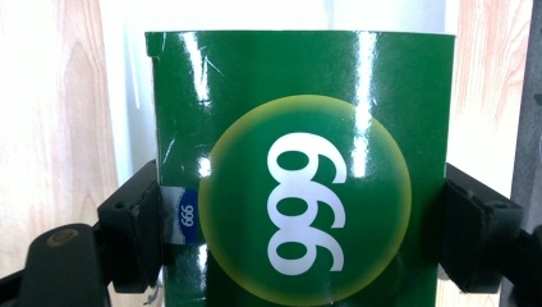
Query: What's the depth to the green box seen at (301, 173)? Measure in centimetres.
Result: 7.4 centimetres
Query: Let me know the depth of the point at (509, 70). Measure in centimetres.
Result: 32.1 centimetres
Query: which is nearer, the point at (327, 35) or the point at (69, 142)
Result: the point at (327, 35)
Query: How far is the point at (327, 35) to the green box seen at (301, 173)? Measure in centimetres.
Result: 3.5 centimetres
